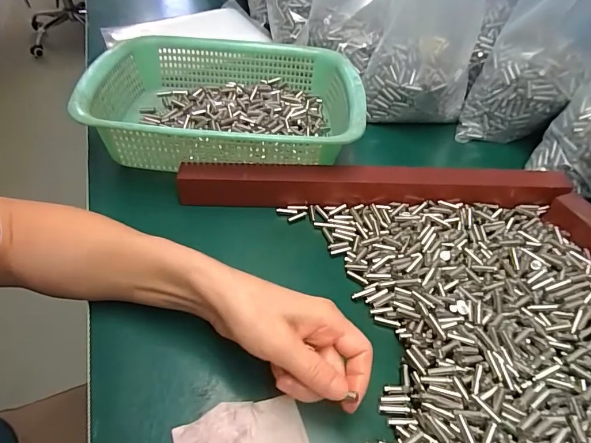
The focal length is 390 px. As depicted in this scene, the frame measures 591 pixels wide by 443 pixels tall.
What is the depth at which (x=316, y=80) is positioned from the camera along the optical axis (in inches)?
20.77

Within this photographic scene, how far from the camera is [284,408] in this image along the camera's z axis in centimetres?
27.6

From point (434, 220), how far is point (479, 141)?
0.19 meters

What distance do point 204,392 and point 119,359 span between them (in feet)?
0.23

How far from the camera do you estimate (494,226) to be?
0.40 metres

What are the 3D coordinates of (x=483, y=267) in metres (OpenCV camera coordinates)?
(0.165, 0.040, 0.350)

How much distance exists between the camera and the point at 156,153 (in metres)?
0.39

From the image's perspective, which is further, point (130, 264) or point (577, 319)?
point (577, 319)

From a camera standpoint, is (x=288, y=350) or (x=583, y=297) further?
(x=583, y=297)

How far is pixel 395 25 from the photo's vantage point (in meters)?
0.53

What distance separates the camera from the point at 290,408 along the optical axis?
27.7 cm

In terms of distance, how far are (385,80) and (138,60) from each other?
0.32 meters

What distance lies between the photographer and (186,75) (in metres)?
0.53

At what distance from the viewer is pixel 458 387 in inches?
10.92

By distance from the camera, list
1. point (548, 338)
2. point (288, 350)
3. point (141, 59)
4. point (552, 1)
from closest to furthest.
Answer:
point (288, 350) < point (548, 338) < point (552, 1) < point (141, 59)

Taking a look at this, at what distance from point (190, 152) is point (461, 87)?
1.131 feet

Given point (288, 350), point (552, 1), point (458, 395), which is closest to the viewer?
point (288, 350)

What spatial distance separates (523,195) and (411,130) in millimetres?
172

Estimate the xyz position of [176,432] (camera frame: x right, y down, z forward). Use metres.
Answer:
(-0.078, 0.138, 0.257)

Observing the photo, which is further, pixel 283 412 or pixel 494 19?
pixel 494 19

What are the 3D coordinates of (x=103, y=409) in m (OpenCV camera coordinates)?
(-0.133, 0.130, 0.270)

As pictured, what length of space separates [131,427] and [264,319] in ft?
0.40

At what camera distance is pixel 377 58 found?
0.49 meters
